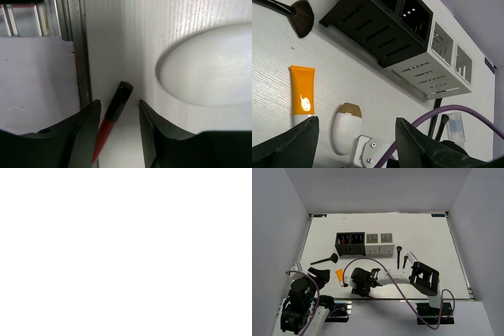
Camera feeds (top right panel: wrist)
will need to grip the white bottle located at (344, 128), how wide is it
That'd be about 5.7 centimeters.
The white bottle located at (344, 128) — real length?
It comes to about 10.2 centimeters.
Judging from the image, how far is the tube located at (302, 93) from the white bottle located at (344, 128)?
Approximately 10.2 centimeters.
